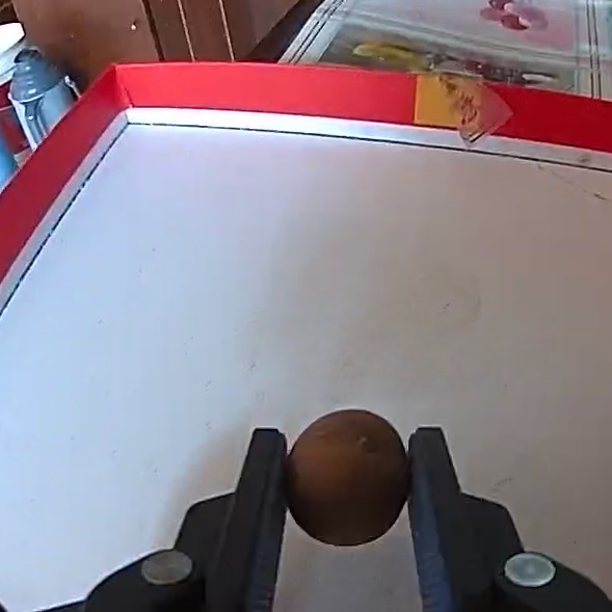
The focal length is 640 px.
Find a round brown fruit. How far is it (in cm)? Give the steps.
Position in the image: (347, 477)
Opposite edges: (348, 408), (348, 547)
Size in pixels = 547 - 408 = 139 px
Real size ≈ 2.5 cm
Depth = focal length · real size / size in pixels = 640 · 2.5 / 139 = 11.5 cm
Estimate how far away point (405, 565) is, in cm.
13.3
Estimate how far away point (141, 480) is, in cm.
14.9
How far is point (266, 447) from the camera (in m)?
0.110
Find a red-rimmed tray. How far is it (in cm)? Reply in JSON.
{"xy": [589, 115], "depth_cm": 21.7}
